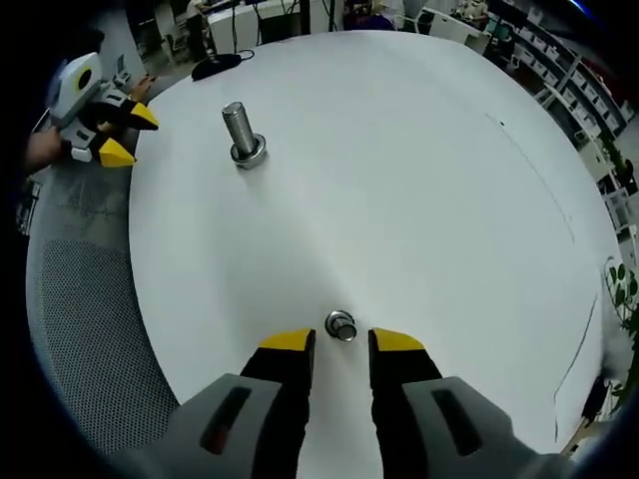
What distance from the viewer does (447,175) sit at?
19.6 centimetres

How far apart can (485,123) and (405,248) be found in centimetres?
29.2

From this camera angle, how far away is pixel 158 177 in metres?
0.193

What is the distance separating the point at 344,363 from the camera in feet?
0.448

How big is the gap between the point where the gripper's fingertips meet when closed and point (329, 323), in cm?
1.9

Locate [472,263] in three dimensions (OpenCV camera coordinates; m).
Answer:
(0.132, 0.024, 0.164)

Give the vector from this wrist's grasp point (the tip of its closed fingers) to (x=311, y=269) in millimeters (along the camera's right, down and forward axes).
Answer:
(-27, -31, 33)

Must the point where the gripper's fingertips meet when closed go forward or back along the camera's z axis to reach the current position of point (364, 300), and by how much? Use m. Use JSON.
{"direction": "forward", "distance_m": 0.025}

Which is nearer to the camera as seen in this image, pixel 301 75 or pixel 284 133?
pixel 284 133

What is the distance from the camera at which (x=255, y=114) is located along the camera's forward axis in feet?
0.735

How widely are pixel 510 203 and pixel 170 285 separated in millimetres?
386

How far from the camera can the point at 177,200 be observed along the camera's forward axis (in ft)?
0.594

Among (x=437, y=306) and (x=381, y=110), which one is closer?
(x=437, y=306)

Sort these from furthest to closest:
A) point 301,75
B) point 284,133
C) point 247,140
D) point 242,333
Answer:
point 301,75 → point 284,133 → point 247,140 → point 242,333

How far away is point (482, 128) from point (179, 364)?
488mm

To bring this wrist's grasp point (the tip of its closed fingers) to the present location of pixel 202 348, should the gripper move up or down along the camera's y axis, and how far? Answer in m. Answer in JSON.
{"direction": "down", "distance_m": 0.038}

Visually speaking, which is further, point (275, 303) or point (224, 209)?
point (224, 209)

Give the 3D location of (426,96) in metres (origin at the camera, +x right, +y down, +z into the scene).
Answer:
(0.150, -0.223, 0.252)

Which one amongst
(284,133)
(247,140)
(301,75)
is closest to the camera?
(247,140)

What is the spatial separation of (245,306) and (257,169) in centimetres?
13.0

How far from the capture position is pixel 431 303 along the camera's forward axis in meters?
0.152

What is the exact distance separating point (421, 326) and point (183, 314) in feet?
0.664

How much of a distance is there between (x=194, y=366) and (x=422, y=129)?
35.1 centimetres

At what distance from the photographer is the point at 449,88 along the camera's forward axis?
27.3cm

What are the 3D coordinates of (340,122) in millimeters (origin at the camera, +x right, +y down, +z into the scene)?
(11, -133, 217)

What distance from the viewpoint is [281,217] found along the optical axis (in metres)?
0.175

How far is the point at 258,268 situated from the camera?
159 mm
